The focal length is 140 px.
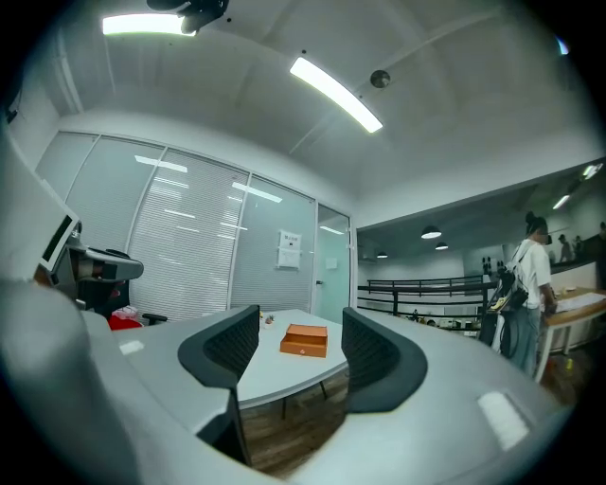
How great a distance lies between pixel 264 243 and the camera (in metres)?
1.641

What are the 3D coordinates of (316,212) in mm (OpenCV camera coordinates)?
(227, -430, 2154)

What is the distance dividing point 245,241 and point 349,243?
6.093ft

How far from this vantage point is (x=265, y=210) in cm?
170.8

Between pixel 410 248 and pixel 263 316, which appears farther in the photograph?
pixel 410 248

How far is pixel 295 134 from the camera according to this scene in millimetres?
2093

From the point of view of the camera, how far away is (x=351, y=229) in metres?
2.635

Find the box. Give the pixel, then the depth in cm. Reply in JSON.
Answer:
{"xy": [305, 341], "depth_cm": 72.5}

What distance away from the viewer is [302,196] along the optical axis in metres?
2.071

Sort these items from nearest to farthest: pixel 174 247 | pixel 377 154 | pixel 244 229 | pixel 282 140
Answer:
pixel 174 247
pixel 244 229
pixel 282 140
pixel 377 154

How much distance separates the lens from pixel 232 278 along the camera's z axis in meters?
1.357

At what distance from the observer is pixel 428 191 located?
167.8 centimetres

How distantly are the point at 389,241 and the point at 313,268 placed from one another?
4797 mm

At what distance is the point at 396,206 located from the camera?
211.4cm

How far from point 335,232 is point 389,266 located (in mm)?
4832

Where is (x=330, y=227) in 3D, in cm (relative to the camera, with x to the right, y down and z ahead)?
(49.2, -22.0, 238.8)

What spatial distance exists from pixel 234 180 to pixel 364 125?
1642 mm

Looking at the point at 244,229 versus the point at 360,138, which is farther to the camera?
the point at 360,138
